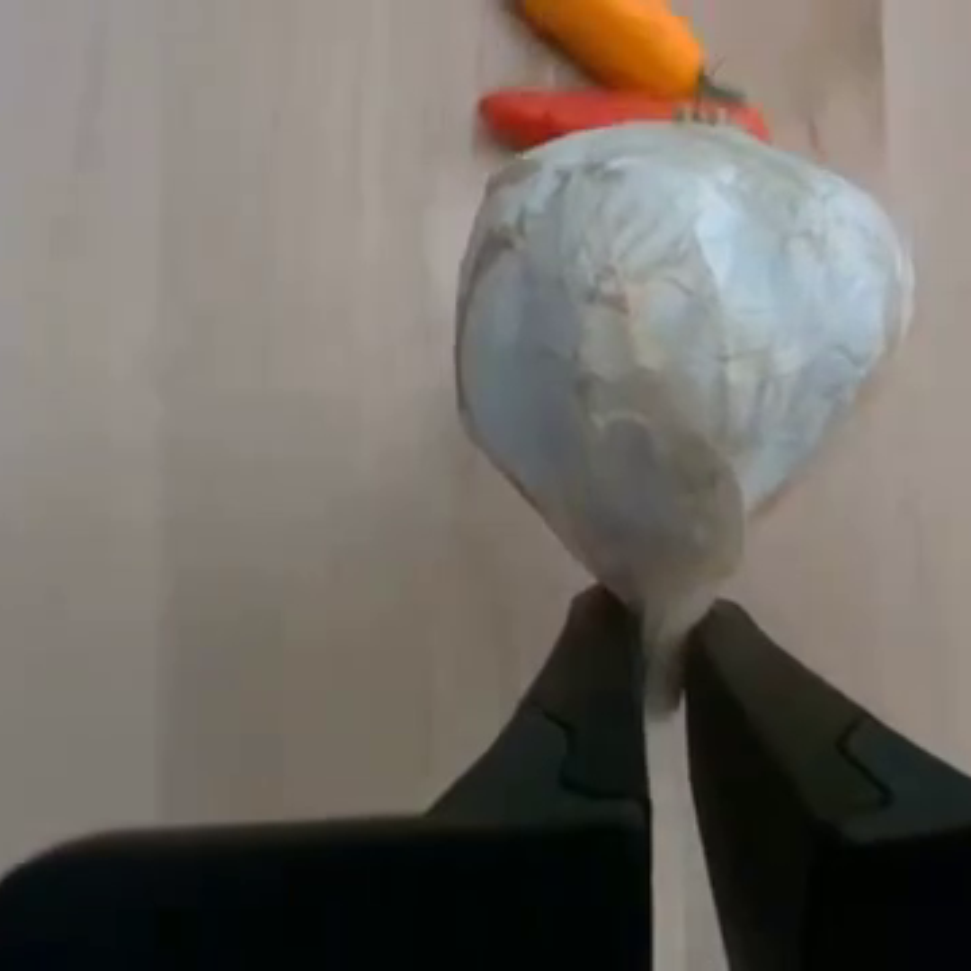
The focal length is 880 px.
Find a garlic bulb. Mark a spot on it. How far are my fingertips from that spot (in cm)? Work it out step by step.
Where the fingertips would meet: pixel (674, 642), depth ≈ 10.9 cm
Garlic bulb: pixel (689, 279), depth ≈ 8.9 cm
Ahead = object depth - fingertip depth = 8.9 - 10.9 = -2.0 cm
Right of the fingertips ≈ 0.0 cm
Down from the fingertips ≈ -4.0 cm
Straight-line distance = √(ahead² + right² + down²) = √((-2.0)² + 0.0² + (-4.0)²) = 4.5 cm
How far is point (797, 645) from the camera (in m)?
0.173
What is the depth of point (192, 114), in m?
0.156
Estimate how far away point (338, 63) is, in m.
0.161
